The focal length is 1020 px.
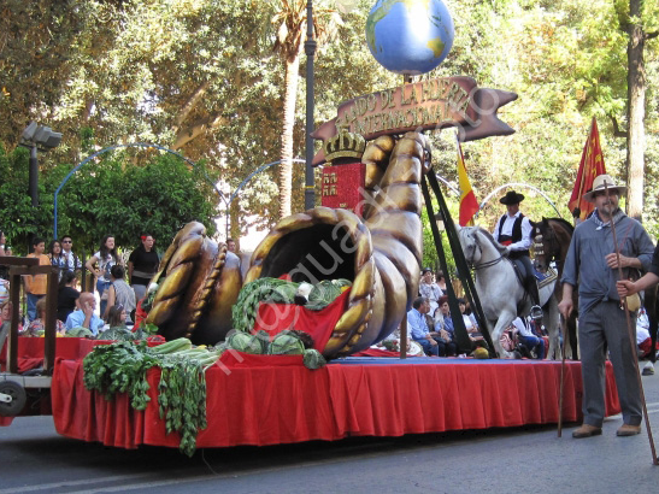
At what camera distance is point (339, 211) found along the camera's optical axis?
31.2 feet

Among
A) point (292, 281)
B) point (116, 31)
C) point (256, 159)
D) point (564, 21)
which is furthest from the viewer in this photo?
point (564, 21)

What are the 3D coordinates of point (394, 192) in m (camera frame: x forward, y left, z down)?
(11.04, -0.70, -0.59)

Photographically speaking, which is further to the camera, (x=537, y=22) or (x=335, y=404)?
(x=537, y=22)

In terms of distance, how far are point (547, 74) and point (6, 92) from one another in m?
22.5

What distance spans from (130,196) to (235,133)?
604 inches

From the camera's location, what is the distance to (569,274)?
9.49 metres

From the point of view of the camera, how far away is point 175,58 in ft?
116

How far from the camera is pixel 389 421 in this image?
28.5 feet

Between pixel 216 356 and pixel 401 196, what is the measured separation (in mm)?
3642

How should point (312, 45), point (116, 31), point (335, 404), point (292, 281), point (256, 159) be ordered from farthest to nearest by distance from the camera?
point (256, 159)
point (116, 31)
point (312, 45)
point (292, 281)
point (335, 404)

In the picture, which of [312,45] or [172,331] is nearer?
[172,331]

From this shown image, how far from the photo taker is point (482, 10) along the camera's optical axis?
42604 millimetres

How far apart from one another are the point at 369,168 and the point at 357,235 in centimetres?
247

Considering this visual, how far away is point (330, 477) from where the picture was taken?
749 cm

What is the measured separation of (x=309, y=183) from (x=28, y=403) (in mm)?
10125

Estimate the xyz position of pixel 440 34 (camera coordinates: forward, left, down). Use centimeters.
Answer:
(1189, -129, -248)

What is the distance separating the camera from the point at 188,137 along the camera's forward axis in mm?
40034

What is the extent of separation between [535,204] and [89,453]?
118ft

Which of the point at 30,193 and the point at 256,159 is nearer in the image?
the point at 30,193

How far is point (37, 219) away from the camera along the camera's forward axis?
2036cm

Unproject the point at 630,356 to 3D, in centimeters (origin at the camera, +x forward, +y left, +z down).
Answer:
(918, -272, 99)

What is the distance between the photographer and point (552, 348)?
14.7m
